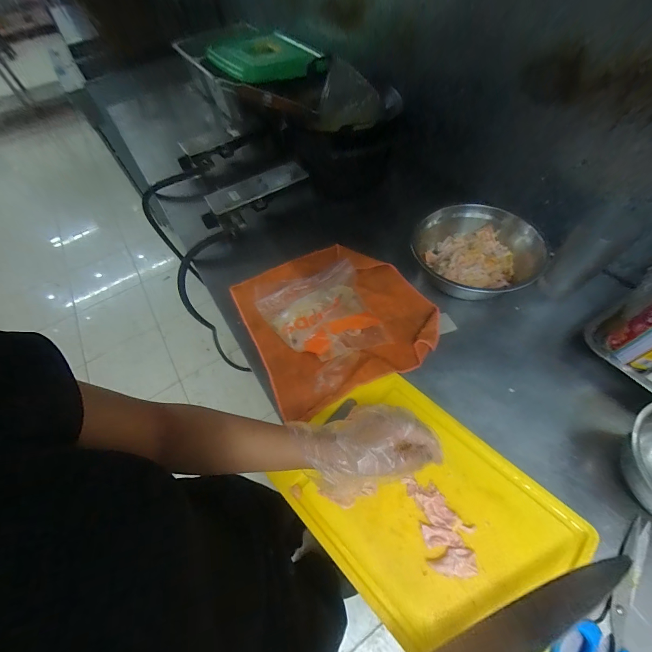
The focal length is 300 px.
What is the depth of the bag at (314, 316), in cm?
51.9
